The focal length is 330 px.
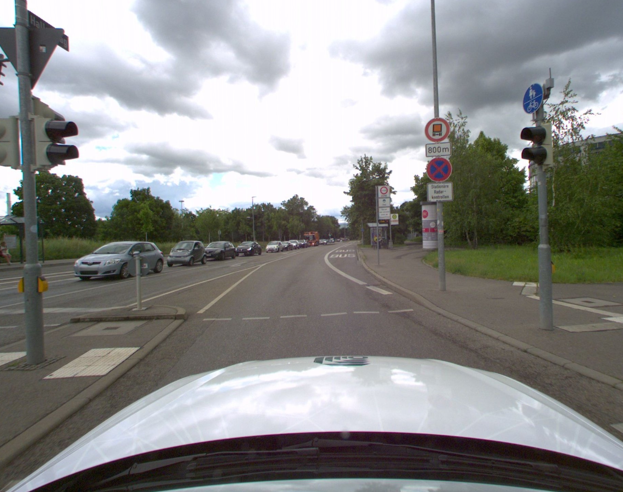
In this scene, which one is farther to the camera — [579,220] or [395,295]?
[579,220]

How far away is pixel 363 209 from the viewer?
134ft

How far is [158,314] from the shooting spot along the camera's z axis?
6.72 metres

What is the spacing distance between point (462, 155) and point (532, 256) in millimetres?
9612

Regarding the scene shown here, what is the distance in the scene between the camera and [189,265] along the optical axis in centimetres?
2076

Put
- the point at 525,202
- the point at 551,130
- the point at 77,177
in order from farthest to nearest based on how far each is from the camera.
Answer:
the point at 77,177, the point at 525,202, the point at 551,130

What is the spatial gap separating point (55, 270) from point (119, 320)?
1652 centimetres

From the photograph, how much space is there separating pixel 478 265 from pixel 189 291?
9901mm

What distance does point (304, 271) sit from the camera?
1527 centimetres

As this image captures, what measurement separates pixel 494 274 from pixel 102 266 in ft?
46.6

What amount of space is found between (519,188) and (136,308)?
3389 centimetres

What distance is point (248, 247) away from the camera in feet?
106

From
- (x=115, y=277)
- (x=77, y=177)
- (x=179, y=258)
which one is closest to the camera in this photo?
(x=115, y=277)

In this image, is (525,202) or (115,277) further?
(525,202)

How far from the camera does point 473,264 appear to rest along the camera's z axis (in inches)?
470

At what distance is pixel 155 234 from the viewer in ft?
154

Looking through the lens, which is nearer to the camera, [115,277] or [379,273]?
[379,273]

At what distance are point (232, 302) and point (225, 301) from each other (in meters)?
0.18

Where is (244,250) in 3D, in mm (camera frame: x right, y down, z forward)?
(-6290, 414, 32307)

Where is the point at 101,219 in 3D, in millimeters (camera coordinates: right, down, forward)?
(-27681, -3625, 46229)

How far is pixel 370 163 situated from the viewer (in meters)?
41.9

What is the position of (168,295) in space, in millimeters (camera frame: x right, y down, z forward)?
(-3979, 1356, 9752)

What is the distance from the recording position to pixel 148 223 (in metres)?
39.9
